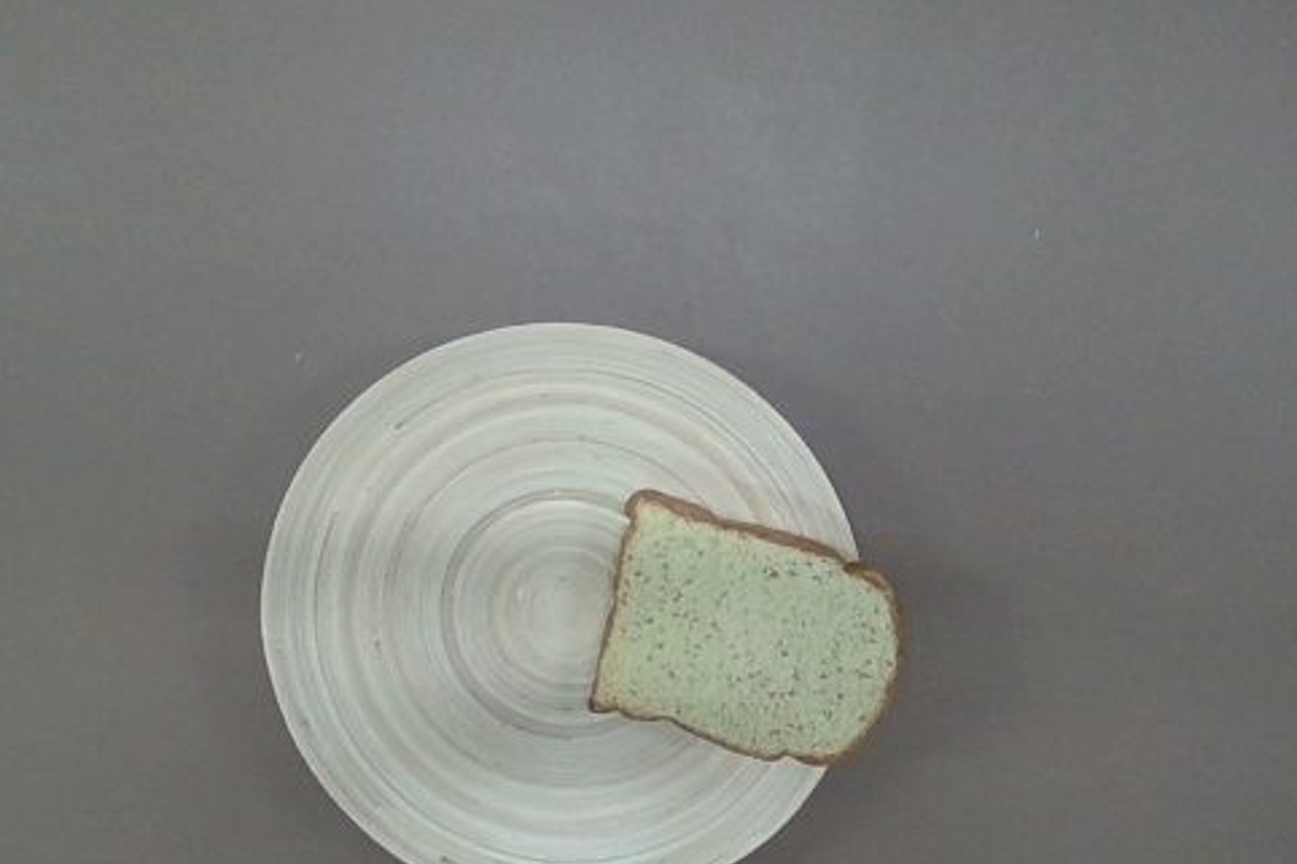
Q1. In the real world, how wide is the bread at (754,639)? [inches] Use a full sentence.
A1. Measured across, the bread at (754,639) comes to 5.5 inches.

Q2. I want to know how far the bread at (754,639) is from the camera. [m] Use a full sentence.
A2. Along the camera's viewing axis, the bread at (754,639) is 0.504 metres out.

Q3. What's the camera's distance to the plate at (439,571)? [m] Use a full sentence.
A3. The range from the camera to the plate at (439,571) is 0.540 metres.

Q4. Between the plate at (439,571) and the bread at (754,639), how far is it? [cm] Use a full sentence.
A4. The Euclidean distance from the bread at (754,639) to the plate at (439,571) measures 16.5 centimetres.

